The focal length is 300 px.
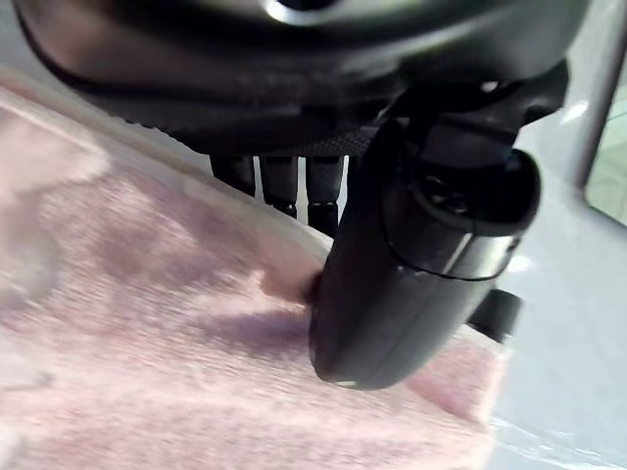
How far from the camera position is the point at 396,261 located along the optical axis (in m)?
0.06

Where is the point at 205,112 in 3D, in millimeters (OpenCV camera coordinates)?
(-24, -26, 58)

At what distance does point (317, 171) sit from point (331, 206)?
0.01 metres

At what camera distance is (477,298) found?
6.5 cm

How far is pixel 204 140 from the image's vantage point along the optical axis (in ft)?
0.24

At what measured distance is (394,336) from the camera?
0.245 ft

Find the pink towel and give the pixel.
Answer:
(147, 344)

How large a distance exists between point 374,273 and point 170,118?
5.3cm

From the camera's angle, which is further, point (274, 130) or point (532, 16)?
point (274, 130)

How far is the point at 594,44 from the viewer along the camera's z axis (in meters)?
0.25

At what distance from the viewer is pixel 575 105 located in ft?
0.79

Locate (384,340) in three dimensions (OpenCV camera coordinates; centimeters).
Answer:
(1.4, 2.3, 7.6)

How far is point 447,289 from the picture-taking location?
0.201ft

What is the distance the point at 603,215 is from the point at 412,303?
26.7 cm

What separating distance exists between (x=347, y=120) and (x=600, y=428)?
30.5 cm

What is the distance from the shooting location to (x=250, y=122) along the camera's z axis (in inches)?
2.50

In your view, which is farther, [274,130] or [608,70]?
[608,70]

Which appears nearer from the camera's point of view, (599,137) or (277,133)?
(277,133)
